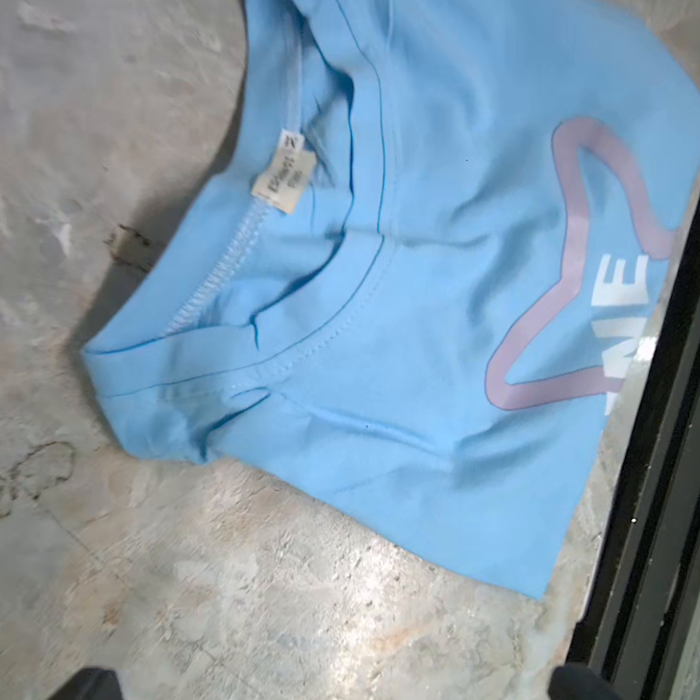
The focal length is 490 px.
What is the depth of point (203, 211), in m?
0.198
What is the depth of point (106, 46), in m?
0.205
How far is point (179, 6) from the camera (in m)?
0.213
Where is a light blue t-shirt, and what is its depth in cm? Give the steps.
Location: (387, 344)
Endpoints: (225, 170), (642, 330)
Apparent size = √((642 - 225)² + (330 - 170)²) = 447 px
True size ≈ 22.2 cm
Depth = focal length · true size / apparent size = 490 · 22.2 / 447 = 24.3 cm
